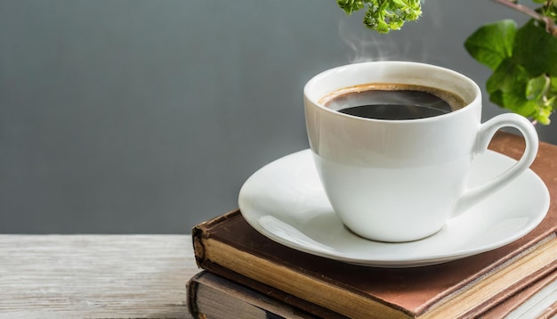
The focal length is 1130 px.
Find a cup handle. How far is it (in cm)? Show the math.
Location: (510, 172)
Edge pixels: (455, 216), (525, 118)
Span in the image = sqrt((525 - 455)^2 + (216 - 118)^2) = 120 px
Real span ≈ 5.8 cm
Depth = focal length * real span / span in the image = 1130 * 5.8 / 120 = 54.6 cm
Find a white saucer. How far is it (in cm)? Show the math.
Location: (324, 233)
Edge pixels: (241, 211), (540, 219)
Span in the image = sqrt((540 - 241)^2 + (219 - 211)^2) = 299 px
Real span ≈ 14.8 cm
Depth = focal length * real span / span in the image = 1130 * 14.8 / 299 = 55.9 cm
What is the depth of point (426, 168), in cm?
52.5
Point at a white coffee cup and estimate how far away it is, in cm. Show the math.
Location: (403, 152)
Edge pixels: (310, 145), (531, 161)
Span in the image = sqrt((531 - 310)^2 + (161 - 145)^2) = 222 px
Real span ≈ 10.5 cm
Depth = focal length * real span / span in the image = 1130 * 10.5 / 222 = 53.4 cm
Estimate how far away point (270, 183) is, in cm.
59.3
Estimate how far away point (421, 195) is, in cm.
53.4
